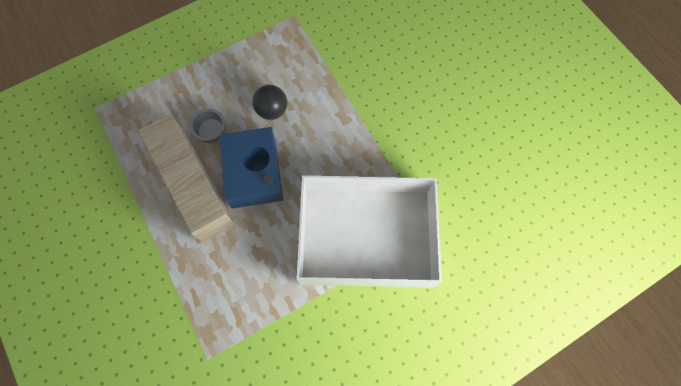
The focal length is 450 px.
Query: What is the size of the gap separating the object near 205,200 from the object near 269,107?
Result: 12 cm.
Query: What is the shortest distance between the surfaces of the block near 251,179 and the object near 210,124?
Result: 1 cm.
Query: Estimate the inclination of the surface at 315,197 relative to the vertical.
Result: 90°.
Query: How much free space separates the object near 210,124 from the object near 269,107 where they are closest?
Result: 5 cm.
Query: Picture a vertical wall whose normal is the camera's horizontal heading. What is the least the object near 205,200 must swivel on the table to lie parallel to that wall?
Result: 59°.
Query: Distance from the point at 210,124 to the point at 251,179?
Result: 14 cm.
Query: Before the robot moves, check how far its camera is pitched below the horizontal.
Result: 72°.
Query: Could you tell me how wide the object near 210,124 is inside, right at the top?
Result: 5 cm.
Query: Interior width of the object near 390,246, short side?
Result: 14 cm.
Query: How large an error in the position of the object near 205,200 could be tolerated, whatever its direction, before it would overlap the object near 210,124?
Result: 1 cm.
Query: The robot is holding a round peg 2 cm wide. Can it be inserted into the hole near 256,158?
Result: Yep.
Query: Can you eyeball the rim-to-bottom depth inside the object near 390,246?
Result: 6 cm.
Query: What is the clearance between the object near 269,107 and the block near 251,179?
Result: 2 cm.
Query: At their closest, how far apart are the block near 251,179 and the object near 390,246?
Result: 3 cm.
